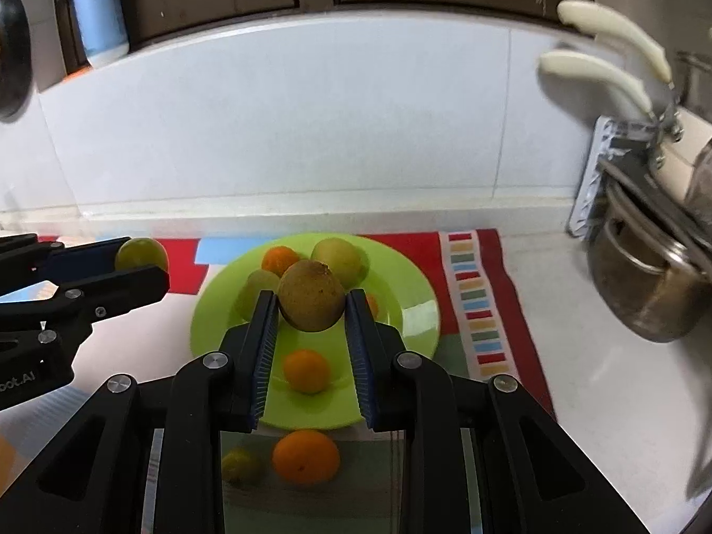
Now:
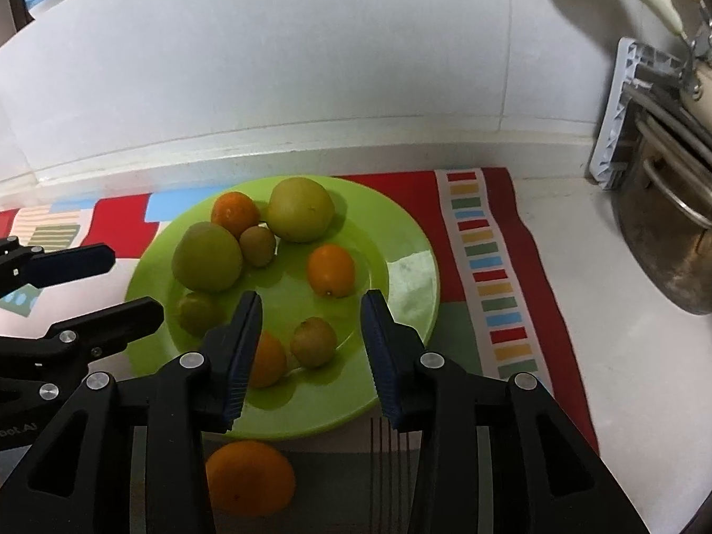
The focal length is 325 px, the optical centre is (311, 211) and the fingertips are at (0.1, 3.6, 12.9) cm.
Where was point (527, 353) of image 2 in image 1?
[506, 371]
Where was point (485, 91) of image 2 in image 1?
[482, 166]
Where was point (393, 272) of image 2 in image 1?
[406, 312]
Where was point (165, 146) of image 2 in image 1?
[215, 200]
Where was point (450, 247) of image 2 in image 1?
[448, 293]
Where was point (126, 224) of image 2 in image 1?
[177, 264]
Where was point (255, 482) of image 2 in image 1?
[313, 459]
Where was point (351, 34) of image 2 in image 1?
[379, 121]
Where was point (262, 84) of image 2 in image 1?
[304, 157]
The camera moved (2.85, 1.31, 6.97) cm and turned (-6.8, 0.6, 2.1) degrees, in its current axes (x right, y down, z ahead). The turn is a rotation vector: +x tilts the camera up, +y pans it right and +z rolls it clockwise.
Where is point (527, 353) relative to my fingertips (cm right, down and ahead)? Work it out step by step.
Same point in image 1: (506, 371)
Lens distortion: too large to triangulate
Depth by eye ≈ 15.5 cm
Right of the camera ≈ 13.5 cm
Down from the camera ≈ 8.9 cm
From the fingertips = (right, down, depth) − fingertips = (13.5, 8.9, 15.5) − (0.1, 3.6, 12.9) = (13.4, 5.3, 2.6) cm
Between the fingers? no
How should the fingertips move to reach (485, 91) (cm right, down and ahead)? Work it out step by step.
Same point in image 1: (482, 166)
Lens distortion: too large to triangulate
Depth by eye ≈ 25.1 cm
Right of the camera ≈ 15.8 cm
Down from the camera ≈ -10.9 cm
From the fingertips = (right, down, depth) − fingertips = (15.8, -10.9, 25.1) − (0.1, 3.6, 12.9) = (15.7, -14.5, 12.2) cm
Between the fingers? no
